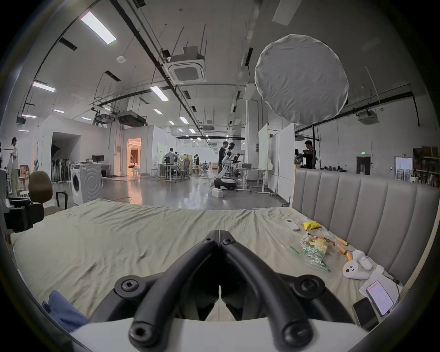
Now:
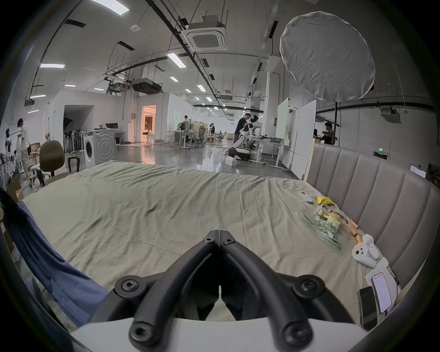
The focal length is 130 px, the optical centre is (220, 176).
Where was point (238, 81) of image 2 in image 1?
[219, 111]
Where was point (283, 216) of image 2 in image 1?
[270, 250]
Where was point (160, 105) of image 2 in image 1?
[145, 138]
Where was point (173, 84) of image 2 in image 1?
[157, 116]
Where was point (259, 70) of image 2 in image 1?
[238, 99]
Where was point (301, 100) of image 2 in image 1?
[280, 122]
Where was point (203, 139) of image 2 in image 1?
[189, 171]
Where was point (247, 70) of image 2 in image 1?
[226, 99]
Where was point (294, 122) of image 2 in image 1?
[275, 145]
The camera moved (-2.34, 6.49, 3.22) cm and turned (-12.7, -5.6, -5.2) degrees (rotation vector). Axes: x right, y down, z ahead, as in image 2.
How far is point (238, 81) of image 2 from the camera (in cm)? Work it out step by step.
In image 1: (219, 111)
Lens distortion: too large to triangulate
Depth by eye ≈ 632.4 cm
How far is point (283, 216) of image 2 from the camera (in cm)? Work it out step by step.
In image 1: (270, 250)
Lens distortion: too large to triangulate
Depth by eye ≈ 49.7 cm
